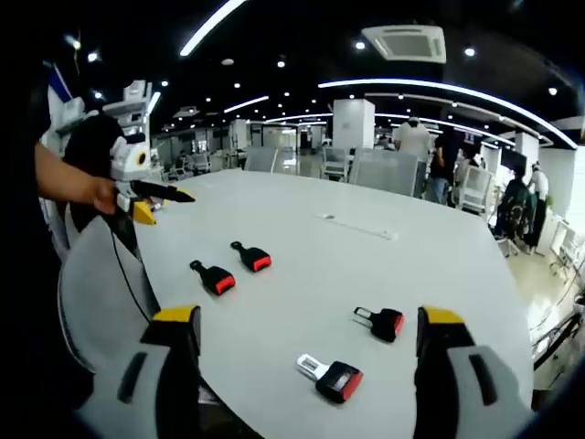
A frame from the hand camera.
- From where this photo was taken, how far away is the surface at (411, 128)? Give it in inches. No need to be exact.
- About 81 in.
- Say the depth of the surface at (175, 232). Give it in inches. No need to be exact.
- About 22 in.
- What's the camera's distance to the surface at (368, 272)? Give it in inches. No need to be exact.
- About 16 in.
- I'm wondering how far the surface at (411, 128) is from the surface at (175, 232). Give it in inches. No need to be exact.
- About 110 in.
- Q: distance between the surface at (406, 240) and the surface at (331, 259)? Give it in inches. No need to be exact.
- About 11 in.
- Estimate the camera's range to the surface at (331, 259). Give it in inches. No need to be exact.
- About 18 in.
